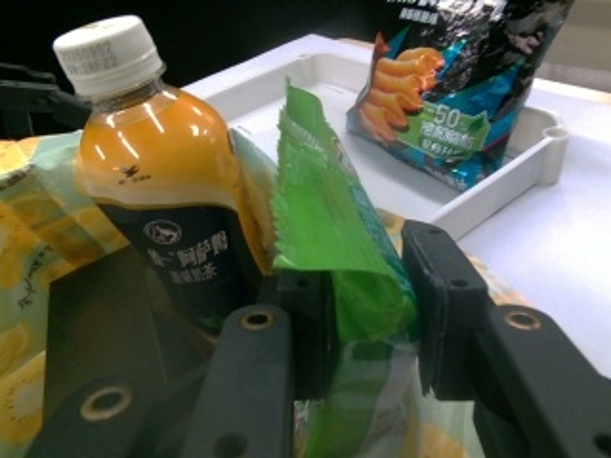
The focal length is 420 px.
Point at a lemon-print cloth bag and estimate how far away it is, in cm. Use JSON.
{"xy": [14, 224], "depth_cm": 18.5}
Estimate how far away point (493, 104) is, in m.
0.258
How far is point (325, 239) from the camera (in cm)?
7.9
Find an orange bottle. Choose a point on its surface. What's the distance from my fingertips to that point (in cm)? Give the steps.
Where the fingertips would meet: pixel (360, 252), depth ~ 11.2 cm
Orange bottle: pixel (157, 163), depth ~ 14.4 cm
Forward = object depth - fingertip depth = 14.4 - 11.2 = 3.2 cm
Right of the fingertips ~ -6.8 cm
Down from the fingertips ~ -2.9 cm
Distance = sqrt(forward**2 + right**2 + down**2) = sqrt(3.2**2 + (-6.8)**2 + (-2.9)**2) = 8.1 cm
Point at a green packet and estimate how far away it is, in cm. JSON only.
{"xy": [333, 239], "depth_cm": 8.0}
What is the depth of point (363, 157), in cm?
35.4
